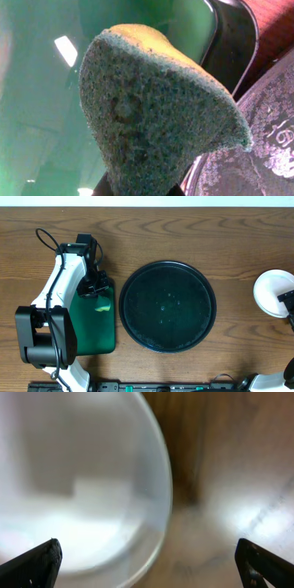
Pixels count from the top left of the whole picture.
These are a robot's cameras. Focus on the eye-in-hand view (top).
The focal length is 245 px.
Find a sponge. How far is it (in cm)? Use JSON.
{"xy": [151, 115], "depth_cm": 6.7}
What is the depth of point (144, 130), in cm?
6.8
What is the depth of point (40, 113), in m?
0.169
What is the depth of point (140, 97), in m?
0.067
